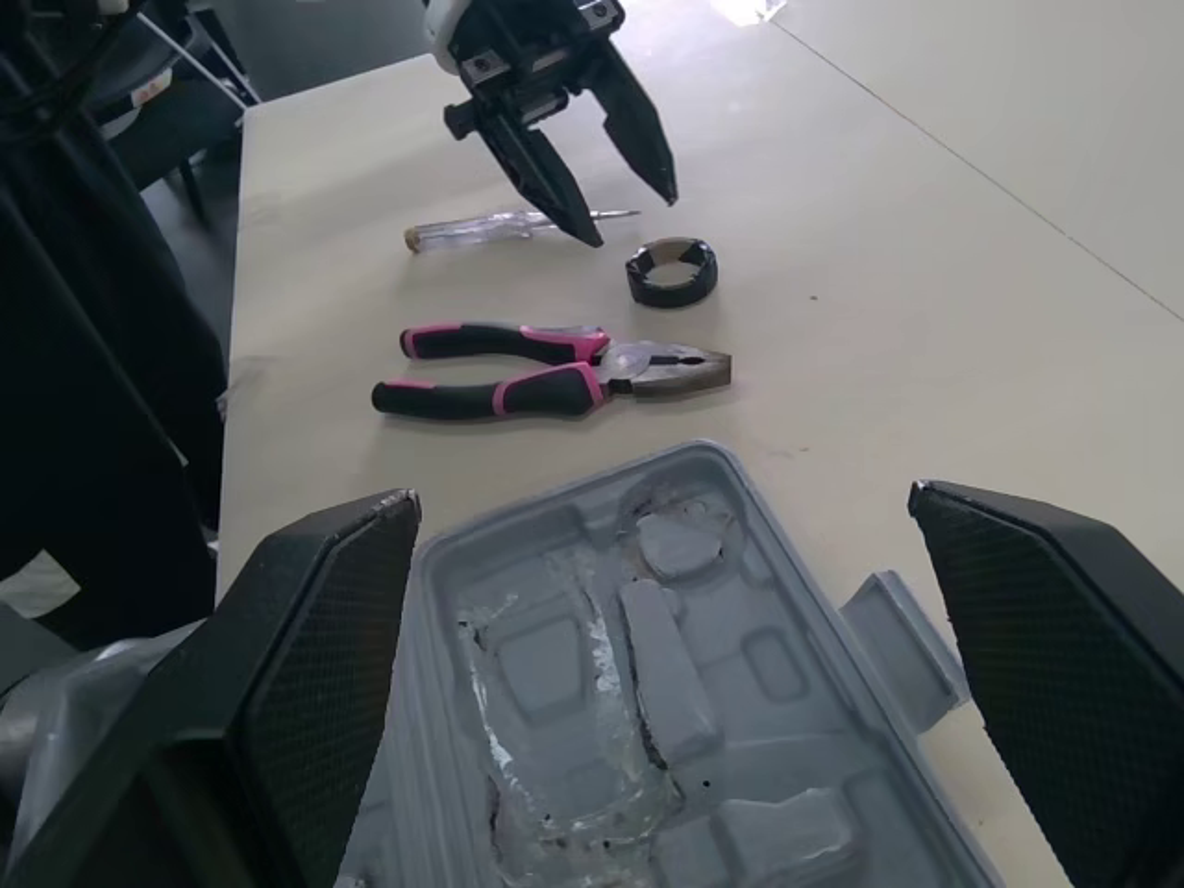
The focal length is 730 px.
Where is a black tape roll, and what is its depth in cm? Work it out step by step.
Position in the image: (668, 250)
Edges: (628, 273), (716, 273)
Apparent span = 716 - 628 = 88 px
Actual span ~ 4.2 cm
Distance from the camera = focal length * actual span / apparent span = 730 * 4.2 / 88 = 34.8 cm
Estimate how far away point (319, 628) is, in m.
0.07
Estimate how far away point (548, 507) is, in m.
0.26
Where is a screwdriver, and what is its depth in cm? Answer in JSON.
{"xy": [500, 226], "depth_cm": 40.7}
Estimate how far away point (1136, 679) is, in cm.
6.0
